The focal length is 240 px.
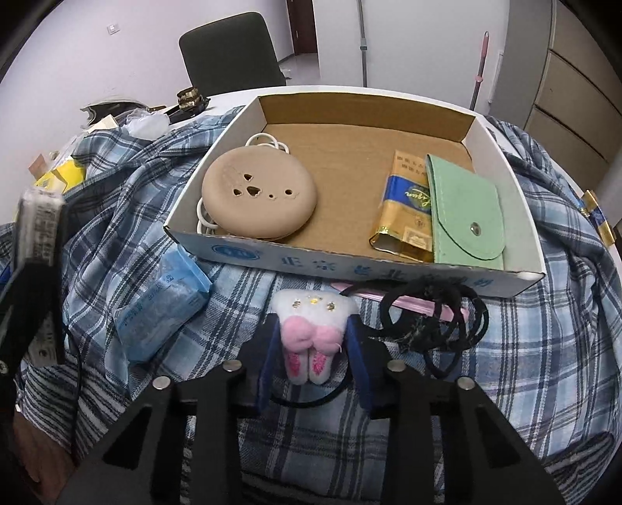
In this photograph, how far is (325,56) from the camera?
0.926 meters

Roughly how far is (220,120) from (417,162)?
24.4 cm

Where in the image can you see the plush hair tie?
(311, 330)

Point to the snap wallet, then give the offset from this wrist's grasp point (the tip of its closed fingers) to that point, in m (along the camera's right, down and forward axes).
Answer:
(465,218), offset (0.102, -0.064, 0.005)

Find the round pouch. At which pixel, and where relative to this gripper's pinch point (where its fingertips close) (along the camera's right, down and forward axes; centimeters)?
(259,200), offset (-3.4, -7.5, 2.1)

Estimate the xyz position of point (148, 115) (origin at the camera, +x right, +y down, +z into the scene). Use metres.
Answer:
(-0.258, -0.230, 0.264)

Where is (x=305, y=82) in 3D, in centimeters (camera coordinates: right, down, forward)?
(-5.4, -200.8, 216.8)

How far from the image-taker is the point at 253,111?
20.8cm

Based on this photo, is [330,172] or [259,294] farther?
[330,172]

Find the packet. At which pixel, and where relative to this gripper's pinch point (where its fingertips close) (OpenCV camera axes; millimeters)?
(408,206), offset (64, -71, 16)

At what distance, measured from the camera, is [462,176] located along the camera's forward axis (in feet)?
0.477

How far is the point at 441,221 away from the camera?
0.433ft

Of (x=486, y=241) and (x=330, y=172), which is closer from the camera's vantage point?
(x=486, y=241)

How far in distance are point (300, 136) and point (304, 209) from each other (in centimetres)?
11.3

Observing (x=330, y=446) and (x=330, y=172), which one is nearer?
(x=330, y=446)

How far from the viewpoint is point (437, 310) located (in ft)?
0.356

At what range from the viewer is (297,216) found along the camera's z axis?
0.512ft

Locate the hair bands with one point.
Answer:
[439, 319]

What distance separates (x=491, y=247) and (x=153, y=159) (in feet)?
1.078

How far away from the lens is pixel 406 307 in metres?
0.131

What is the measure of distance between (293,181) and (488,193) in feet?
0.505

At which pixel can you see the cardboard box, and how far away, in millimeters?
[393,268], 115 millimeters

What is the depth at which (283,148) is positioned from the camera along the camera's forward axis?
0.212 meters
